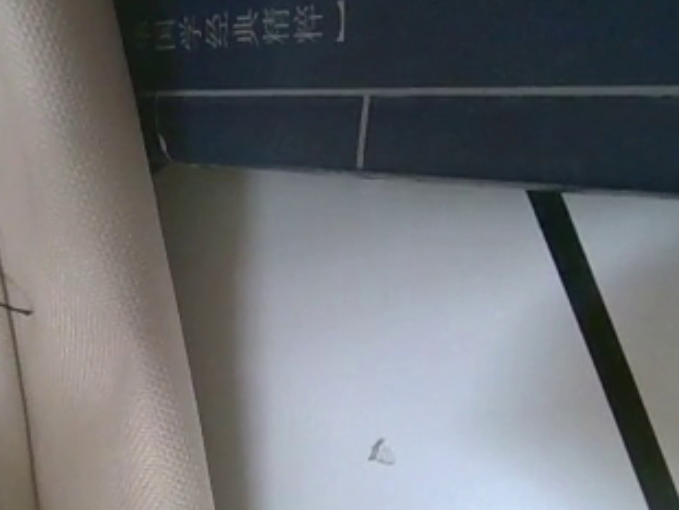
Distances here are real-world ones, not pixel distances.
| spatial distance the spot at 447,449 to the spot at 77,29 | 7.8 centimeters. |
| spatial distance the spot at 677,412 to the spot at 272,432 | 6.4 centimeters. |
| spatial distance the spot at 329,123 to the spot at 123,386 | 5.1 centimeters. |
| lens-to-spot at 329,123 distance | 11.4 centimeters. |
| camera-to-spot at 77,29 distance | 12.1 centimeters. |
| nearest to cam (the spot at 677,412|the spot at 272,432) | The spot at 677,412. |
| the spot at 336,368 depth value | 13.2 centimeters. |
